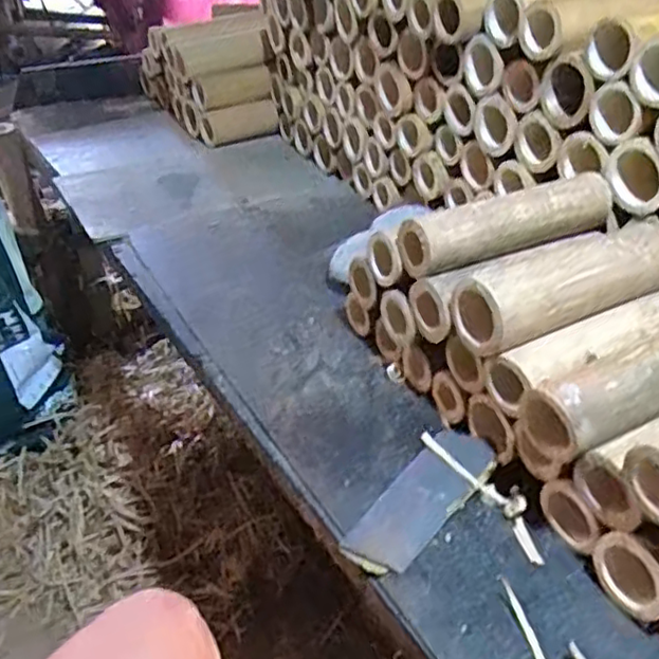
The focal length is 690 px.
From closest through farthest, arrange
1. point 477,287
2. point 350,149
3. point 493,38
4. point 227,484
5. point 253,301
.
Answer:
point 477,287 → point 493,38 → point 253,301 → point 350,149 → point 227,484

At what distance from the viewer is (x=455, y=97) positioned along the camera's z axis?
716 mm

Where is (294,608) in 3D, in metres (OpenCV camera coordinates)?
(-0.053, 0.421, 1.059)

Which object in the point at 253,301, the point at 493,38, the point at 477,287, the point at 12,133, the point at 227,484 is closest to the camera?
the point at 477,287

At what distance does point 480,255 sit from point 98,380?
0.89 metres

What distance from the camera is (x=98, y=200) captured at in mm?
928

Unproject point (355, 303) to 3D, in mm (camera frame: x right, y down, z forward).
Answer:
(25, -25, 657)

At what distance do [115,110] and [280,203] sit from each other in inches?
20.72

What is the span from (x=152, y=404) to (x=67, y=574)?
29.7 cm

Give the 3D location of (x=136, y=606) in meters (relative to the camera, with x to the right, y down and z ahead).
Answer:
(-0.145, 0.208, 0.526)

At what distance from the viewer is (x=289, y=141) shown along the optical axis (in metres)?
1.09

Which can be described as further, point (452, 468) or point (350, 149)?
point (350, 149)

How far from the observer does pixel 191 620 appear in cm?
52.9

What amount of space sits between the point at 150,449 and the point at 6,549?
317 millimetres

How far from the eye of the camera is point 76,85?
1263 millimetres

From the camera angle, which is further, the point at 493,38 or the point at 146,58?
the point at 146,58

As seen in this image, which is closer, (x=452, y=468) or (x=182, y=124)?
(x=452, y=468)

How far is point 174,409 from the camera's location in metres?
1.07

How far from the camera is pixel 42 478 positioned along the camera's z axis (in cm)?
115.2

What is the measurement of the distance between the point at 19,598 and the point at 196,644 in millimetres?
696

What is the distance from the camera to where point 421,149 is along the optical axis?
0.78 metres

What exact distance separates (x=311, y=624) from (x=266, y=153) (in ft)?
2.35

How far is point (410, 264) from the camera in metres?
0.55
